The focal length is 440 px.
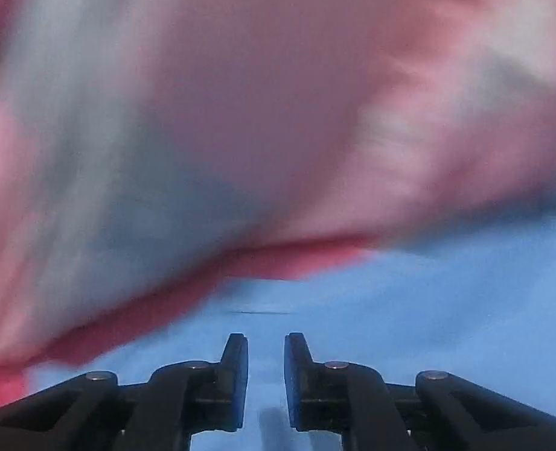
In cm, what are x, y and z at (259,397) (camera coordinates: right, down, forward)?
(-0.7, 7.1, 17.7)

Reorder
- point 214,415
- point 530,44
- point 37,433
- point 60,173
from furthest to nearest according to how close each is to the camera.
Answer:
1. point 60,173
2. point 530,44
3. point 214,415
4. point 37,433

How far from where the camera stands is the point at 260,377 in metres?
0.185

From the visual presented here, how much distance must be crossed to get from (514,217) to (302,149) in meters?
0.111

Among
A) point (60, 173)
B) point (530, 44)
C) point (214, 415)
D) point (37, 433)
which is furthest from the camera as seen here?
point (60, 173)

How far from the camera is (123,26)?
167mm

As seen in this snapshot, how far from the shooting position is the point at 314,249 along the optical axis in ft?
0.776

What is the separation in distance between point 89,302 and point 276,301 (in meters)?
0.098

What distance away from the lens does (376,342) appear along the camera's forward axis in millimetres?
182

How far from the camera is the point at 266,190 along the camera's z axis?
0.218 m

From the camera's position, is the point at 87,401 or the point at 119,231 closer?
the point at 87,401

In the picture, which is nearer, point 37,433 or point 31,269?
point 37,433

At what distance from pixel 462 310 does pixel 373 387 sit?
10.7 cm

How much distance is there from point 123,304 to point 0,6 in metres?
0.180

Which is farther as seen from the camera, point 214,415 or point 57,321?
point 57,321

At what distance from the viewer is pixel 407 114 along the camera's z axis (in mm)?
199

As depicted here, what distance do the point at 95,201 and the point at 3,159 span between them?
0.060 m

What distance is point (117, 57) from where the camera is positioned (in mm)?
171

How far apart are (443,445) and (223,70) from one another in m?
0.164

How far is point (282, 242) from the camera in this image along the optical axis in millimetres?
239

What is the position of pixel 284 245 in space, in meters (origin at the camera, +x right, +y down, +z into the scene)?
(0.004, 0.010, 0.241)

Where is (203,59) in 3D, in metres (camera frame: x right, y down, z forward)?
(-0.031, -0.070, 0.179)

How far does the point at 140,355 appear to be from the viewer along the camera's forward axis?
21.7 cm
